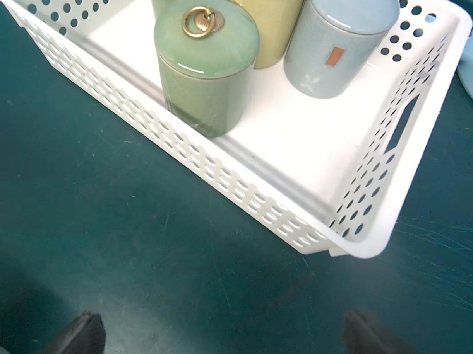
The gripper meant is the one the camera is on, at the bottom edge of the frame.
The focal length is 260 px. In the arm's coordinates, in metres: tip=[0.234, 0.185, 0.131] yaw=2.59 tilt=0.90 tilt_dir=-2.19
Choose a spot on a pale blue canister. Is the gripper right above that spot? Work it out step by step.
Pale blue canister: at (349, 16)
Spot straight below the gripper: (205, 324)
Error right in the picture ≈ 0.109 m
Error up in the picture ≈ 0.220 m
Picture right, in the arm's axes = (cos(yaw), sin(yaw)) = (cos(2.59), sin(2.59)) = (-0.852, 0.524)
Picture up, in the arm's axes = (-sin(yaw), cos(yaw)) = (-0.524, -0.852)
Move = error right × picture right + error up × picture up = 0.109 × (-0.852, 0.524) + 0.220 × (-0.524, -0.852) = (-0.208, -0.130) m
Goal = tip + move = (0.234, 0.185) + (-0.208, -0.130) = (0.026, 0.055) m
Distance to move = √((-0.208)² + (-0.130)²) = 0.245 m
Lined up (within 0.02 m)? 0.245 ≥ 0.02, so no
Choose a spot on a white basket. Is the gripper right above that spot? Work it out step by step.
White basket: at (308, 165)
Spot straight below the gripper: (205, 324)
Error right in the picture ≈ 0.102 m
Error up in the picture ≈ 0.139 m
Picture right, in the arm's axes = (cos(yaw), sin(yaw)) = (cos(2.59), sin(2.59)) = (-0.852, 0.524)
Picture up, in the arm's axes = (-sin(yaw), cos(yaw)) = (-0.524, -0.852)
Move = error right × picture right + error up × picture up = 0.102 × (-0.852, 0.524) + 0.139 × (-0.524, -0.852) = (-0.160, -0.065) m
Goal = tip + move = (0.234, 0.185) + (-0.160, -0.065) = (0.074, 0.120) m
Distance to move = √((-0.160)² + (-0.065)²) = 0.173 m
Lined up (within 0.02 m)? 0.173 ≥ 0.02, so no
